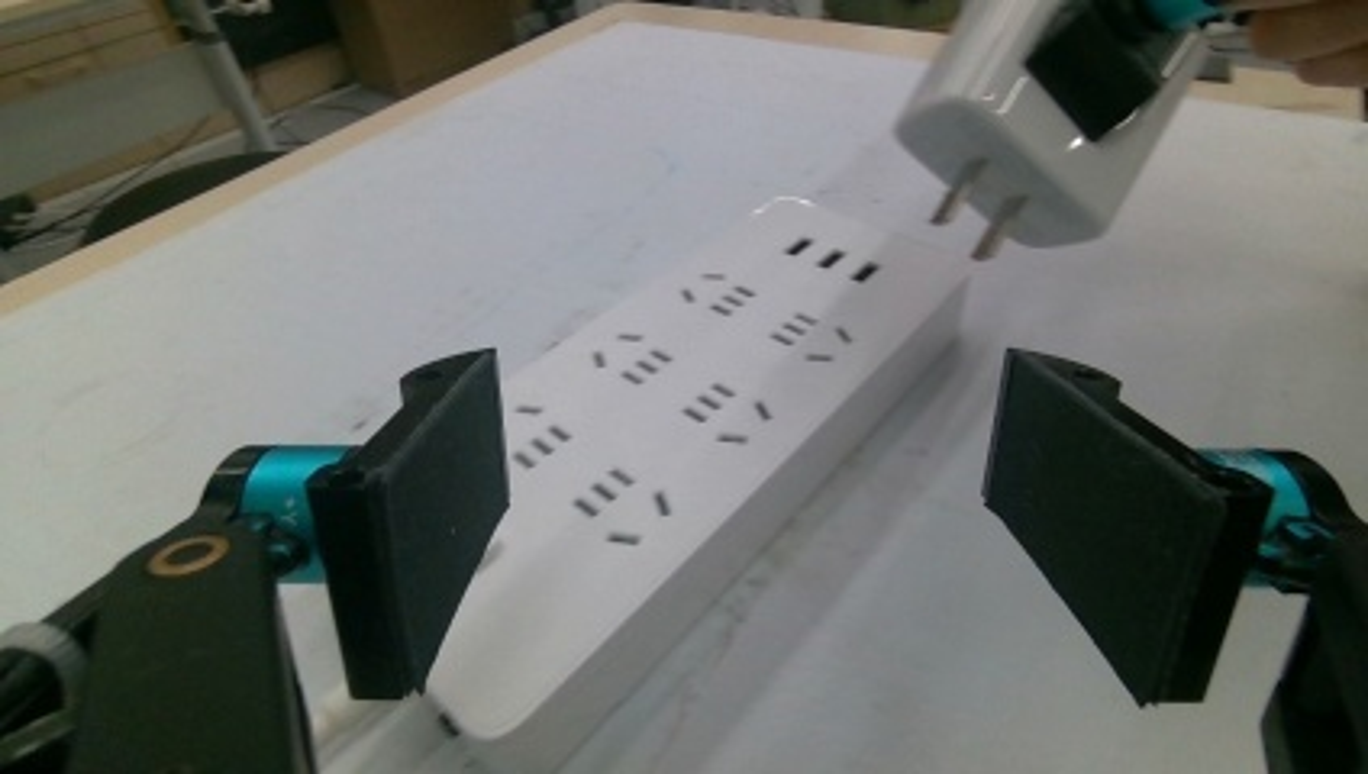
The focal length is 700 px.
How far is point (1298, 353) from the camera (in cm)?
24.5
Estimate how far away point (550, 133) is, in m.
0.424
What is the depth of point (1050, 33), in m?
0.132
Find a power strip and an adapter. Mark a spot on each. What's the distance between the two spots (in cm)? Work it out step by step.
Power strip: pixel (692, 411), depth ≈ 20.2 cm
Adapter: pixel (1043, 104), depth ≈ 13.5 cm
Difference across the image ≈ 9.1 cm
Depth difference = 20.2 - 13.5 = 6.7 cm
Total distance = sqrt(difference across the image^2 + depth difference^2) = sqrt(9.1^2 + 6.7^2) = 11.3 cm
